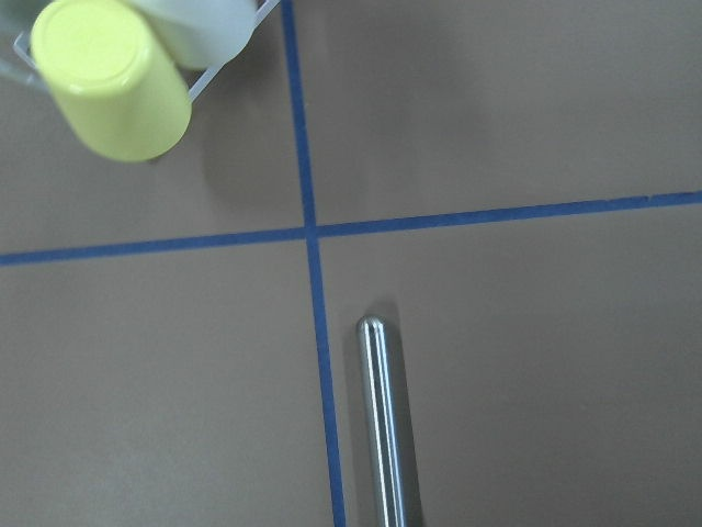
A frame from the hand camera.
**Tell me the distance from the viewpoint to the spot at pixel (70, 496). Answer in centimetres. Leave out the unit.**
43.0

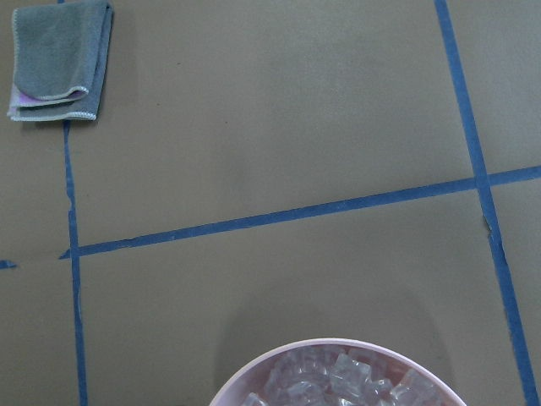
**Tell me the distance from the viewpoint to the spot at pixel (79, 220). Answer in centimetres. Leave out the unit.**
41.6

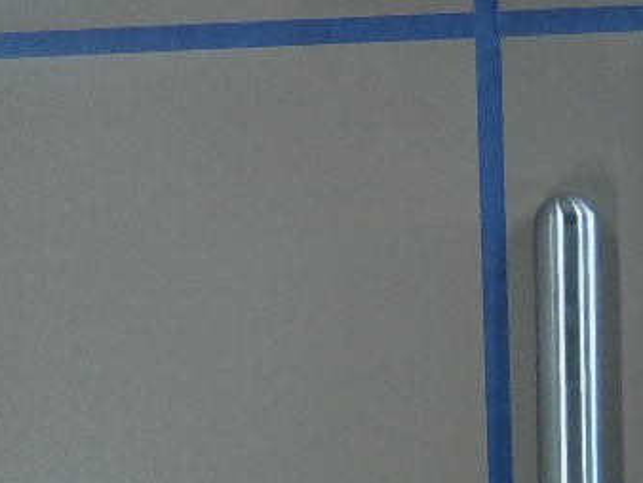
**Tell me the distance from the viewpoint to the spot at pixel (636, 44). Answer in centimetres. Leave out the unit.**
34.8

